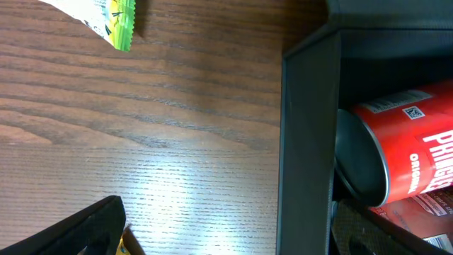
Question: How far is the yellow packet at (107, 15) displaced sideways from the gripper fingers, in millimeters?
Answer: left 75

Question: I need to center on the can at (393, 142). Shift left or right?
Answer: right

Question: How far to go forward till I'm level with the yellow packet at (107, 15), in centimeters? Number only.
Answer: 8.9

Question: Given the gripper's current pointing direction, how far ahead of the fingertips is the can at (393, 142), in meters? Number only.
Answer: 0.039

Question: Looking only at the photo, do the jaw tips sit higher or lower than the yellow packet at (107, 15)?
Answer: lower

